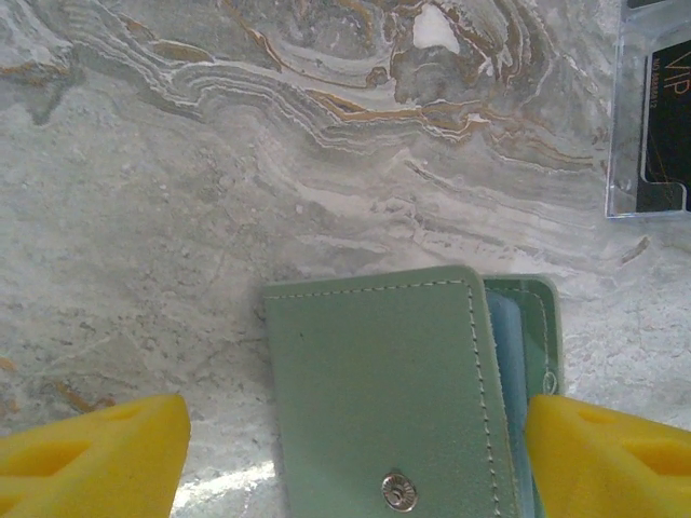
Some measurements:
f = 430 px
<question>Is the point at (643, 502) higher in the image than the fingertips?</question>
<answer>no</answer>
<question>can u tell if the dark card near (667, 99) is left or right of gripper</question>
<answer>right</answer>
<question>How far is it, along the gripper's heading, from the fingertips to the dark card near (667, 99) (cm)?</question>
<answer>14.9 cm</answer>
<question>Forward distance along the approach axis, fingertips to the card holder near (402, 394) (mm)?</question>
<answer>5 mm</answer>
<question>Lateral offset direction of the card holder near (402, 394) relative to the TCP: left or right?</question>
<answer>right</answer>
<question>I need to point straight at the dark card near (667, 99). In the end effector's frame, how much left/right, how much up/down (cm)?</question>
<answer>15.0 cm to the right, then 5.4 cm up</answer>
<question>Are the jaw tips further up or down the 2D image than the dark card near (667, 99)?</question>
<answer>down</answer>
